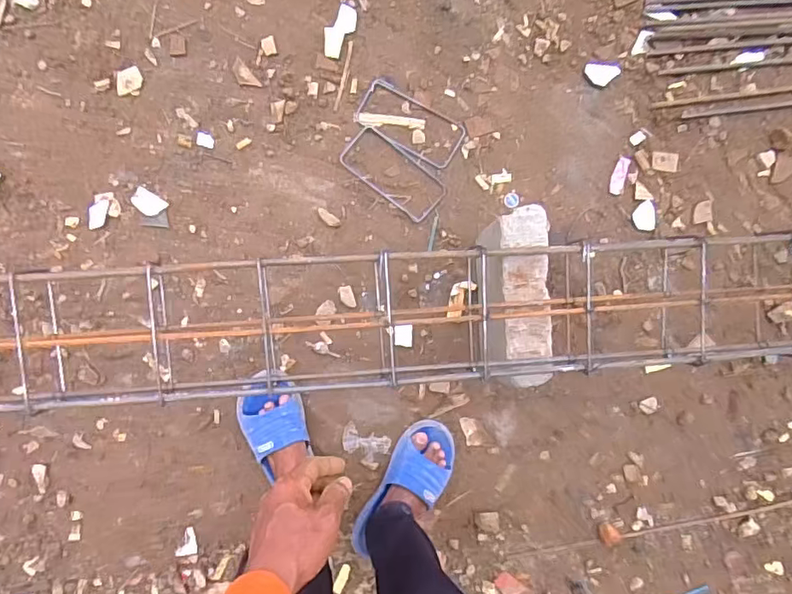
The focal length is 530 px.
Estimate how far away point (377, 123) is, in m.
1.00
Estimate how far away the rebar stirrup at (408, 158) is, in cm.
101.9
